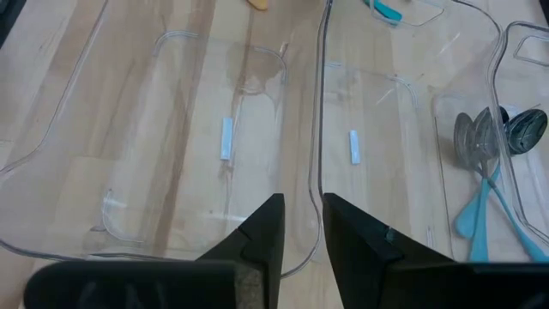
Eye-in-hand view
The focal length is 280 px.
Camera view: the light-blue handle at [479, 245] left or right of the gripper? Right.
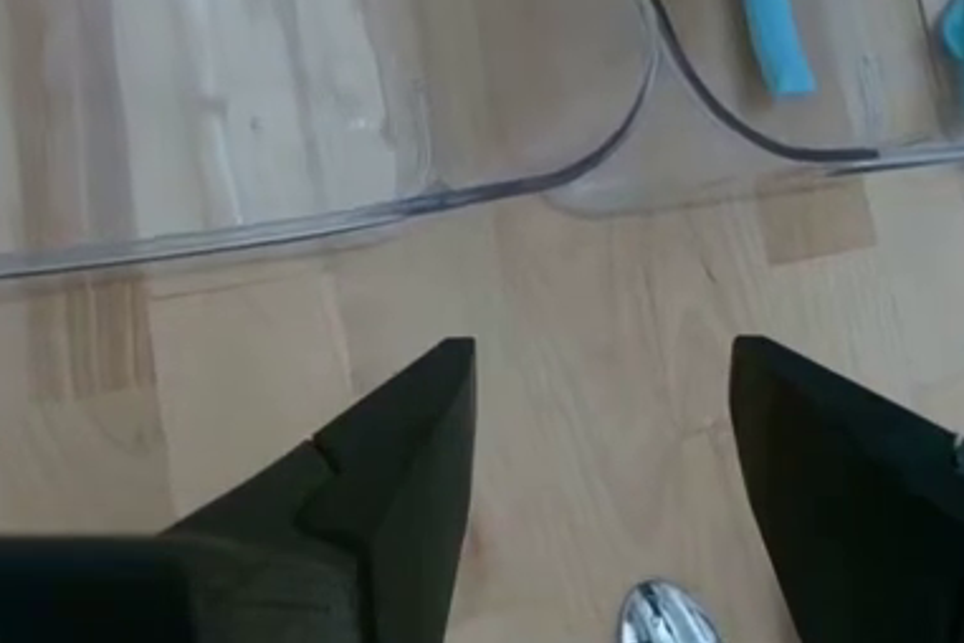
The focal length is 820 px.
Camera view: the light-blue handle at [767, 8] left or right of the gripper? Right.
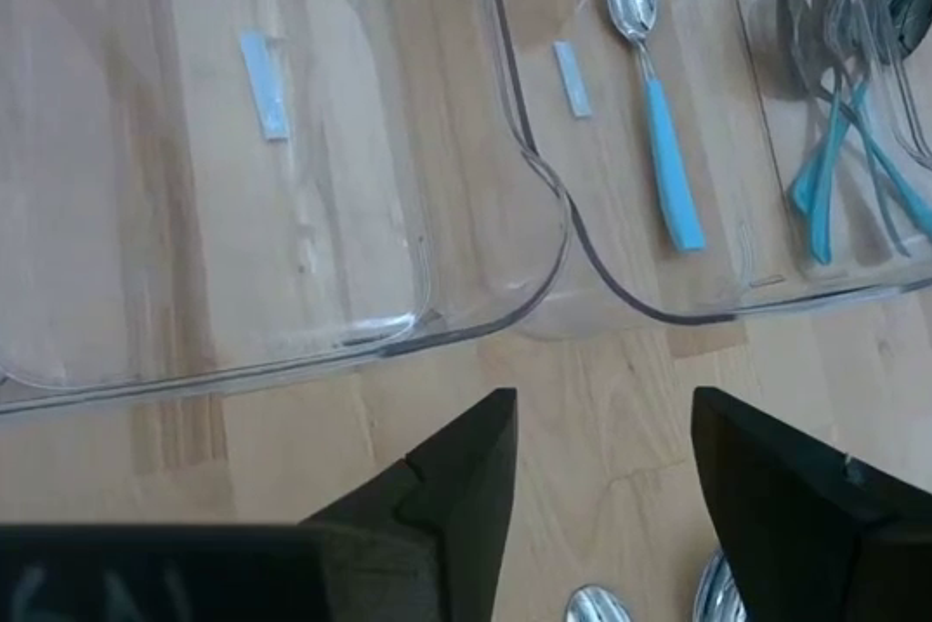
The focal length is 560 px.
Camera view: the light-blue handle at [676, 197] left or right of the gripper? Right.
